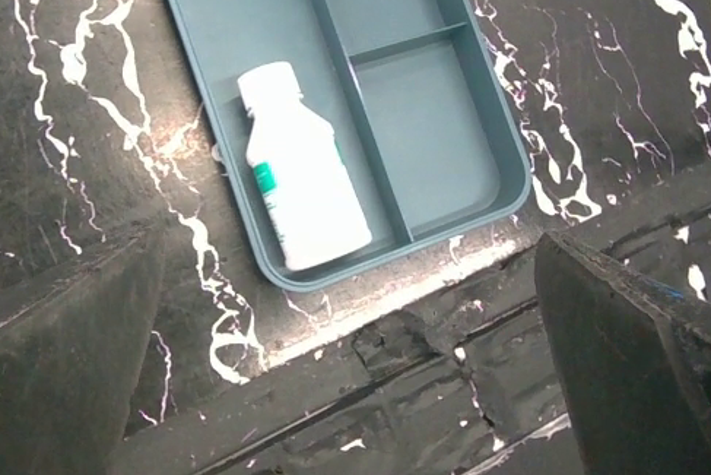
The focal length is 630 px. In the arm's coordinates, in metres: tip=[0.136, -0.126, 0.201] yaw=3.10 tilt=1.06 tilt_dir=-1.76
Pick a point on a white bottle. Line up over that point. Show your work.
White bottle: at (319, 219)
Spot straight below the gripper: (265, 259)
Error right in the picture ≈ 0.023 m
Error up in the picture ≈ 0.019 m
Picture right, in the arm's axes = (cos(yaw), sin(yaw)) = (cos(3.10), sin(3.10)) = (-0.999, 0.042)
Picture up, in the arm's axes = (-sin(yaw), cos(yaw)) = (-0.042, -0.999)
Move = error right · picture right + error up · picture up = 0.023 · (-0.999, 0.042) + 0.019 · (-0.042, -0.999) = (-0.024, -0.018) m
New position = tip + move = (0.136, -0.126) + (-0.024, -0.018) = (0.112, -0.144) m
Distance to move = √((-0.024)² + (-0.018)²) = 0.030 m
Lined up already (within 0.02 m)? 0.030 ≥ 0.02, so no
